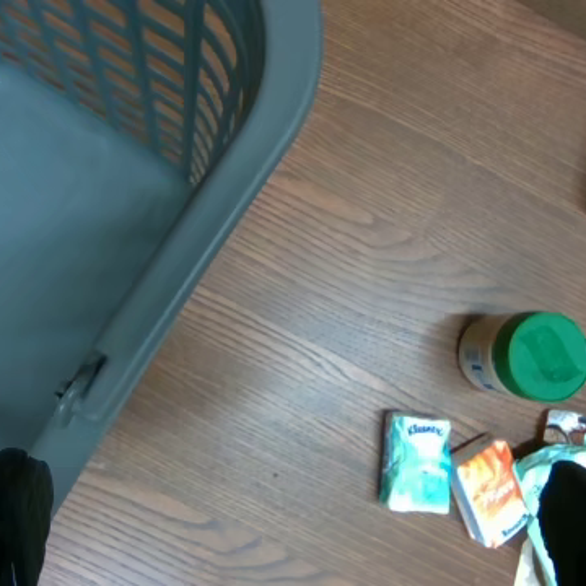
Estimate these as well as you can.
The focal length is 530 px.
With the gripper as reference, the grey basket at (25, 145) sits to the left.
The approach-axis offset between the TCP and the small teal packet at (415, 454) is 247 millimeters.
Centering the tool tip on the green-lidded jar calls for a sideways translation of 168 millimeters to the right.
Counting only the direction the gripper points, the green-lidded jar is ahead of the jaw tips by 251 millimeters.
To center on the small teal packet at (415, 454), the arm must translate right.
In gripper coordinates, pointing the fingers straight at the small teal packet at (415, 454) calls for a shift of 99 millimeters to the right and 224 millimeters down.
